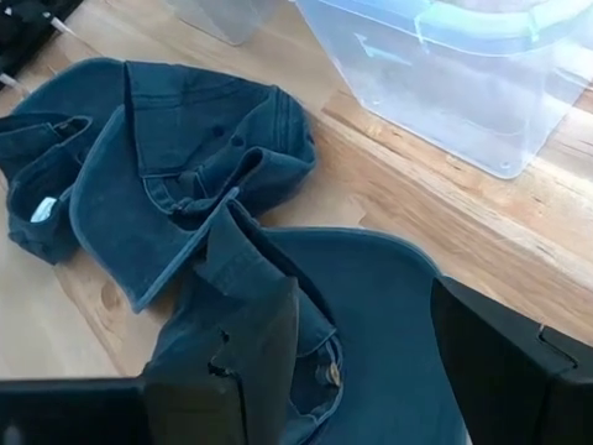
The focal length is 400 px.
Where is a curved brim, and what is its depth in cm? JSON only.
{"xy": [371, 272], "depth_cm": 24.9}
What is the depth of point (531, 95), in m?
0.189
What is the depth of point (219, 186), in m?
0.329
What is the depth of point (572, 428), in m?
0.054
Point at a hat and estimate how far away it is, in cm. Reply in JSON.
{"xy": [126, 146], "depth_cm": 34.2}
